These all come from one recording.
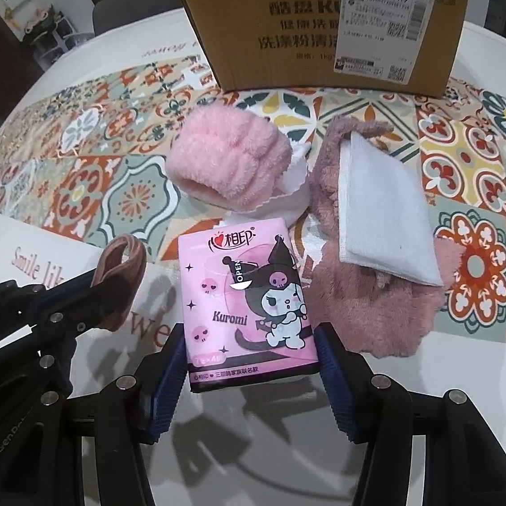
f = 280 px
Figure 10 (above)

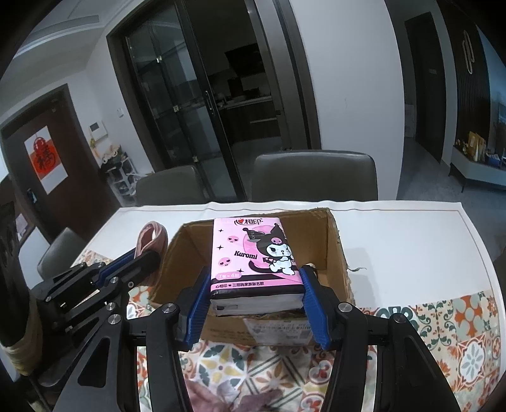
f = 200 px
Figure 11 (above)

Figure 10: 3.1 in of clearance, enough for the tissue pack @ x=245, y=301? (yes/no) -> Yes
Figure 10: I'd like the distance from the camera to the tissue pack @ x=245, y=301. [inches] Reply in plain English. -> Close to 4 in.
